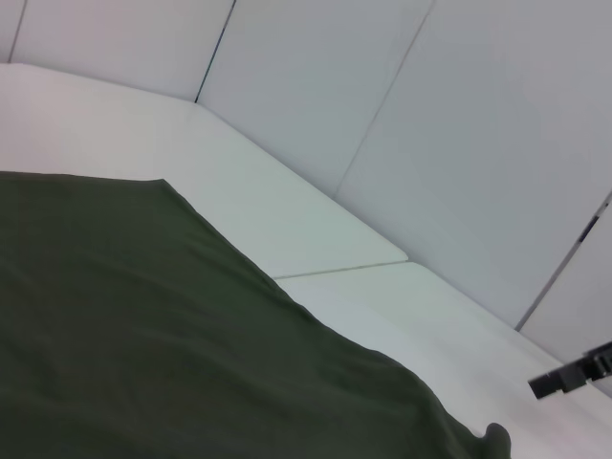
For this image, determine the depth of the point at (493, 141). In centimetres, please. 87.7 cm
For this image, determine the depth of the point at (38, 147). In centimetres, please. 67.1 cm
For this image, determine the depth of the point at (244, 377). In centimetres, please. 46.1 cm
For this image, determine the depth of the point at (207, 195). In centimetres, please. 77.6 cm
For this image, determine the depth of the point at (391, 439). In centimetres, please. 47.1 cm
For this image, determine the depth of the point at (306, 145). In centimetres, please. 106.7 cm
